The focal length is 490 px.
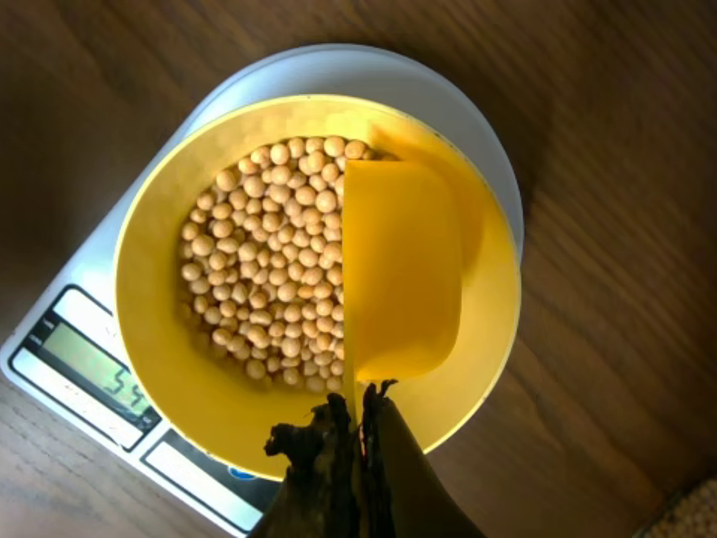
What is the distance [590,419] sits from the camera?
26.0 cm

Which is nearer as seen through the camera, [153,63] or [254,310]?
[254,310]

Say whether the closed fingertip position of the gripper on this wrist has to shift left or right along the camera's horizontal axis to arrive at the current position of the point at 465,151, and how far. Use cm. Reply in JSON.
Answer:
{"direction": "right", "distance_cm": 4.2}

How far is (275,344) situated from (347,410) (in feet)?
0.302

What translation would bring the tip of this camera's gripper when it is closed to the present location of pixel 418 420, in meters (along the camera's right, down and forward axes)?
(0.024, 0.017, 0.069)

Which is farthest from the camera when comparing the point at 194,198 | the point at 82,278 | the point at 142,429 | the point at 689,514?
the point at 689,514

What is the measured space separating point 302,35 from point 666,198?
7.25 inches

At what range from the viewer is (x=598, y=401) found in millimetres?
258

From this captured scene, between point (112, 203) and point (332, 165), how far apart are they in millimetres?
109

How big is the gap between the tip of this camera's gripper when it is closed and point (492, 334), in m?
0.078

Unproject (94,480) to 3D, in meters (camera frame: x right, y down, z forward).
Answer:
(-0.135, 0.108, 0.242)

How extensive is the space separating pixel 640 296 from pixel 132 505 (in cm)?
28.0

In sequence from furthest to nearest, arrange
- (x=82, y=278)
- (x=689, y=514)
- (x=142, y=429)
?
(x=689, y=514) > (x=142, y=429) > (x=82, y=278)

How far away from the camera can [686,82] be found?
8.69 inches

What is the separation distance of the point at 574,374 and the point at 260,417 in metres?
0.167

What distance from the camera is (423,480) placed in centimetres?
6.5

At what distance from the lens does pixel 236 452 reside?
154 mm

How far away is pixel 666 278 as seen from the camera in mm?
244

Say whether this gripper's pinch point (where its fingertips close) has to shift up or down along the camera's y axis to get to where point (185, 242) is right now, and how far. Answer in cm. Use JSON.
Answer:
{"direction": "up", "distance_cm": 4.3}

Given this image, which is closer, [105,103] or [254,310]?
[254,310]

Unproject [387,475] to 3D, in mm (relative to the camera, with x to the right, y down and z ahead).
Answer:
(4, 28, 66)

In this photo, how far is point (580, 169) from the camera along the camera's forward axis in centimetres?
22.6

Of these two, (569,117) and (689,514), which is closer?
(569,117)

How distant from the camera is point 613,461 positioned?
0.880ft

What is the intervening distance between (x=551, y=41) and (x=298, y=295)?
0.155 meters

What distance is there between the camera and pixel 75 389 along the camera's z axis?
8.32 inches

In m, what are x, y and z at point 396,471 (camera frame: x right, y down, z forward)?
(0.005, 0.028, 0.067)
